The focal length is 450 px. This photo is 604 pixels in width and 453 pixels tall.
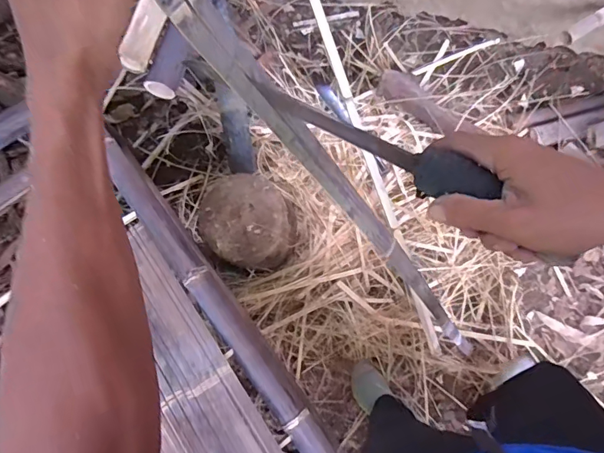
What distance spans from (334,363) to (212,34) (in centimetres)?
111.3

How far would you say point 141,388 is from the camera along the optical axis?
0.836 ft

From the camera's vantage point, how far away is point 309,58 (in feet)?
5.079

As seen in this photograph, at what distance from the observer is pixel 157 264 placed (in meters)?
1.073

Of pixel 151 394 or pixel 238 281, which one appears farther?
pixel 238 281

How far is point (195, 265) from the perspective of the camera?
1054 millimetres

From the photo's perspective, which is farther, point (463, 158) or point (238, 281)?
point (238, 281)

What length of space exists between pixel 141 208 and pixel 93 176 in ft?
2.882

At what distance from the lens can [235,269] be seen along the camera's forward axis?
137.3cm

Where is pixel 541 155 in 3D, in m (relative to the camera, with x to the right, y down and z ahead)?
(0.160, -0.047, 0.294)

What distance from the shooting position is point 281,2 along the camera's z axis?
1.523 metres

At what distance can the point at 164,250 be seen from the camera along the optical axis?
1.068 m

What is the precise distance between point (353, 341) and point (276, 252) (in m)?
0.355

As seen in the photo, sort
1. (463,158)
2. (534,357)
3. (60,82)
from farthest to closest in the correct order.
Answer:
(534,357) > (463,158) > (60,82)

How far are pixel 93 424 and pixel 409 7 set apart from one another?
5.057ft

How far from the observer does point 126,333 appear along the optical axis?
25.0 centimetres

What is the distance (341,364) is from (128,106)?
3.564 feet

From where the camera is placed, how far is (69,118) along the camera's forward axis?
9.11 inches

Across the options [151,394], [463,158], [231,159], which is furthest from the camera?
[231,159]

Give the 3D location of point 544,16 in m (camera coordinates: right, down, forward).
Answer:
(0.725, -0.628, 1.328)

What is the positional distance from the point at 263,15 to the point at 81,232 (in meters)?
1.473

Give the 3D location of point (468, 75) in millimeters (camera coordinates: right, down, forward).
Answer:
(541, -490, 1450)

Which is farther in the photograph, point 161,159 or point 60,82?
point 161,159
